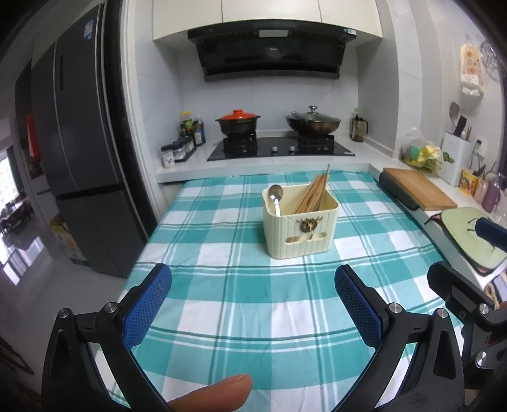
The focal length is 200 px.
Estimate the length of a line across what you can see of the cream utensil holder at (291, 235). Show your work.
True size ≈ 17.4 cm
Edges: (298, 185), (305, 255)
Size in the image = √((305 − 298)² + (255 − 185)²) = 70 px
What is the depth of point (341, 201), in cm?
62.6
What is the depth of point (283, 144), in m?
1.066
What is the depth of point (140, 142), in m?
0.705
